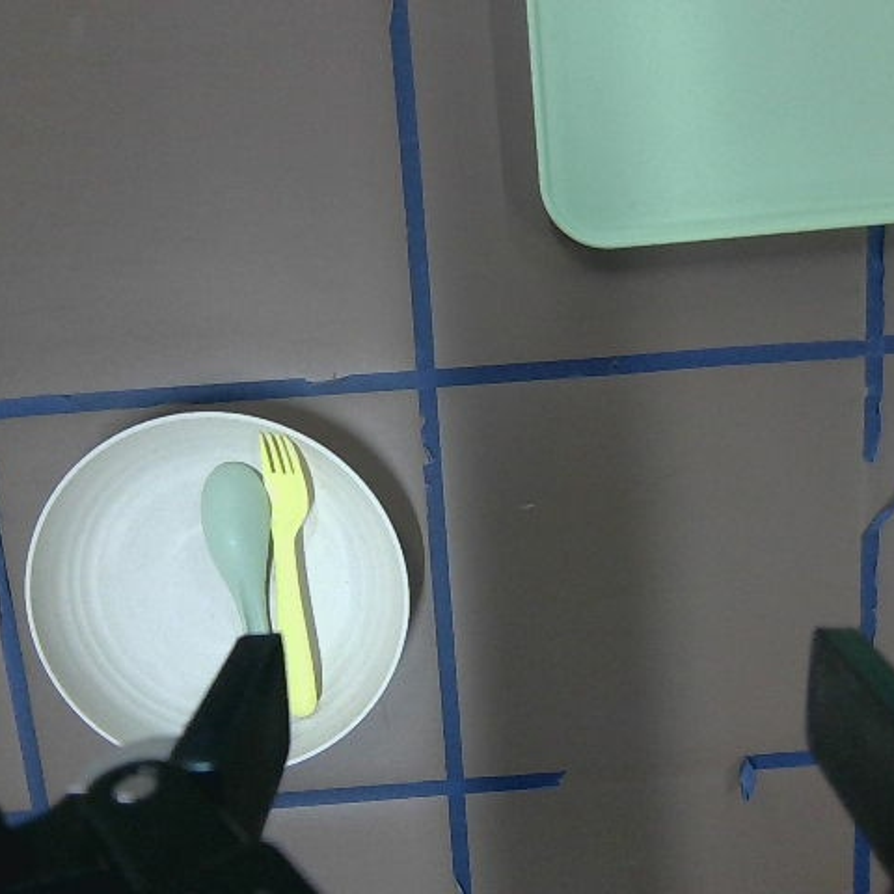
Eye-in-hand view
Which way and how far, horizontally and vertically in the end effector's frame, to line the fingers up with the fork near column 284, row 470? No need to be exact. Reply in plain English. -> It's 122 millimeters left and 36 millimeters down in the gripper's frame.
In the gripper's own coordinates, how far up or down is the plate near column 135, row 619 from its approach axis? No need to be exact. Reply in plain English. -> Move the gripper 122 millimeters down.
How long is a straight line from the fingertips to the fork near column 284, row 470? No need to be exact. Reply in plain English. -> Around 319 millimeters, I'd say.
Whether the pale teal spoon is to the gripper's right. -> no
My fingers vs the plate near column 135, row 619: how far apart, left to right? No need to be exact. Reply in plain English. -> Something like 209 millimeters left.
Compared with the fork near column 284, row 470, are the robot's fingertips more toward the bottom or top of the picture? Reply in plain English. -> The robot's fingertips are nearer the bottom of the picture than the fork near column 284, row 470.
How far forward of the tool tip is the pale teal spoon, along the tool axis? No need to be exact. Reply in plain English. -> It's 293 millimeters.
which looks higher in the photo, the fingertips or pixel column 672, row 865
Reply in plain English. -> In the photo, the fingertips appear higher than pixel column 672, row 865.
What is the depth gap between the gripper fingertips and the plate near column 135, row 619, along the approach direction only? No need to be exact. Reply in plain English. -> Around 295 millimeters to go.
